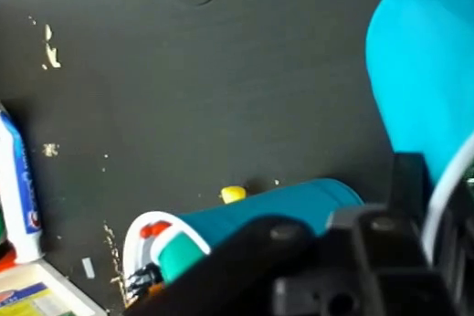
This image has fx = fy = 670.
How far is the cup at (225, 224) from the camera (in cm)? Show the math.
Real span: about 13.2 cm
Edge pixels: (124, 247), (357, 195)
Span in pixels = sqrt((357 - 124)^2 + (247 - 195)^2) = 239 px
Distance from the camera = focal length * real span / span in pixels = 670 * 13.2 / 239 = 37.0 cm
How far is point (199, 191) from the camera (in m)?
0.497
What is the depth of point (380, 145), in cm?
36.7
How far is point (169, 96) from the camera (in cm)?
49.7
